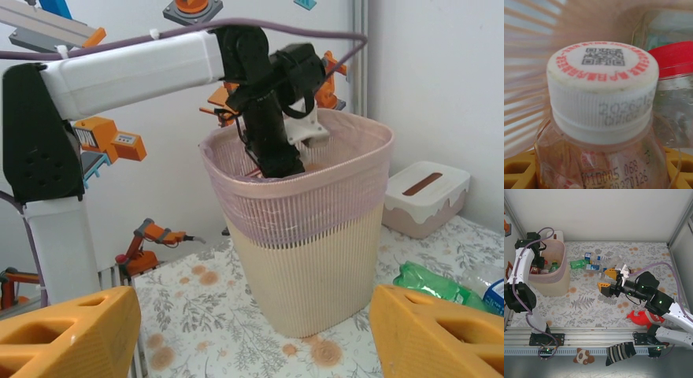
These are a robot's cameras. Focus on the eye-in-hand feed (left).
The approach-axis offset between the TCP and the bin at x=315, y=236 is 9.8 in.
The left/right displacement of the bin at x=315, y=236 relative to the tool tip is 3.0 in to the right.
